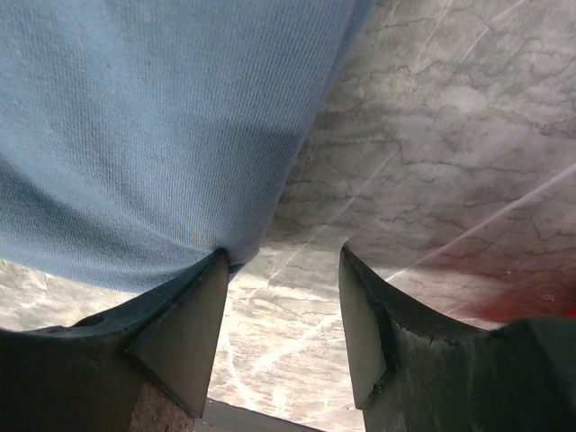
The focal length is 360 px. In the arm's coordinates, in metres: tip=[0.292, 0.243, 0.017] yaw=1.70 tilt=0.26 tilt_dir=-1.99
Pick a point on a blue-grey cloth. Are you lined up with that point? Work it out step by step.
Blue-grey cloth: at (157, 117)
Where the gripper would land: (286, 247)
Offset right in the picture ≈ -0.039 m
Offset up in the picture ≈ 0.062 m
Picture right, in the arm's axes = (cos(yaw), sin(yaw)) = (cos(1.70), sin(1.70)) = (-0.129, 0.992)
Picture up, in the arm's axes = (-sin(yaw), cos(yaw)) = (-0.992, -0.129)
Move = offset right × picture right + offset up × picture up = -0.039 × (-0.129, 0.992) + 0.062 × (-0.992, -0.129) = (-0.056, -0.047) m
New position = tip + move = (0.292, 0.243) + (-0.056, -0.047) = (0.236, 0.196) m
Distance to move = √((-0.056)² + (-0.047)²) = 0.073 m
Lined up (within 0.02 m)? 0.073 ≥ 0.02, so no
